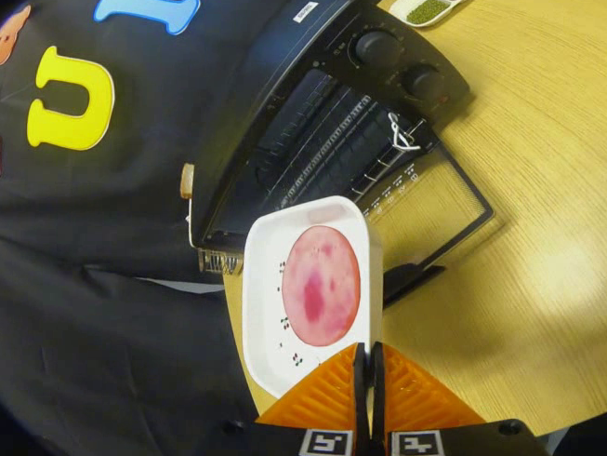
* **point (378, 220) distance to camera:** 37.4 centimetres.
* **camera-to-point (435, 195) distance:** 30.6 centimetres.
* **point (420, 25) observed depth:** 33.7 centimetres.
